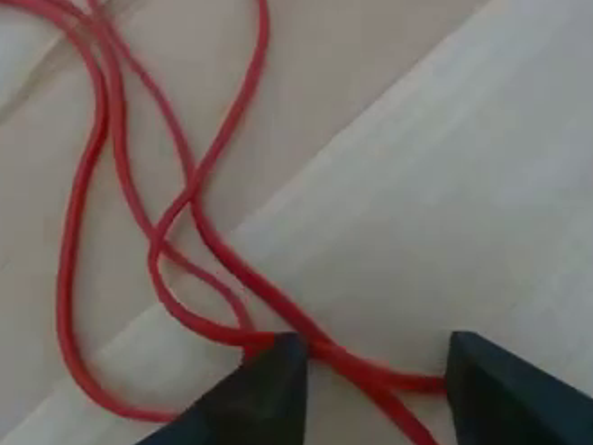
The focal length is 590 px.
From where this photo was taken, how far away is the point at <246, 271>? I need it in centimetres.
It's 10.6 cm away.

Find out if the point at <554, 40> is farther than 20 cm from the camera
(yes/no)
no

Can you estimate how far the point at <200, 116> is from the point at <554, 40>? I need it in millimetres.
They're about 68 mm apart.

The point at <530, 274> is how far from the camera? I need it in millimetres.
106 mm.

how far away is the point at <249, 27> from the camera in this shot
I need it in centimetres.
11.1 cm, roughly.

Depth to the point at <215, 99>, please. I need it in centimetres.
About 11.0 cm.

